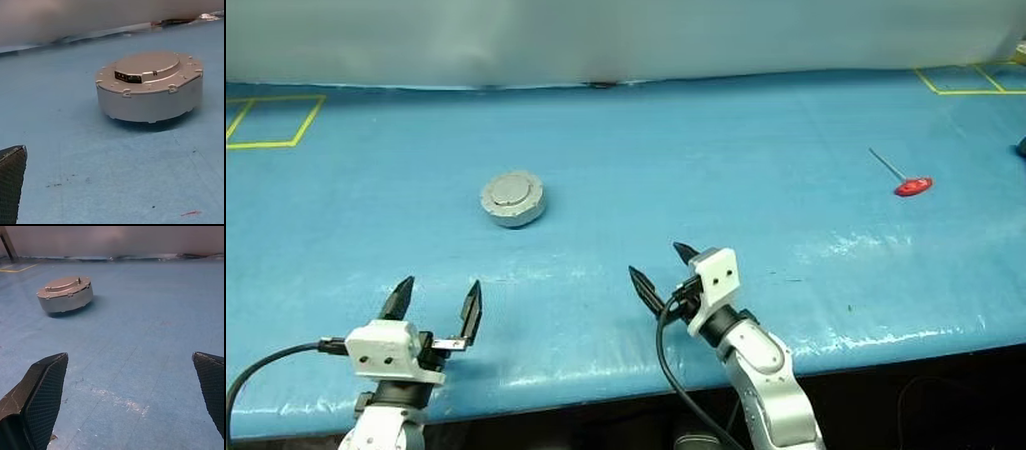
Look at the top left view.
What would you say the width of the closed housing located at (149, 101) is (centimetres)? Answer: 9.2 centimeters
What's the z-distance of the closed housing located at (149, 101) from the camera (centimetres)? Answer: Close to 25.5 centimeters.
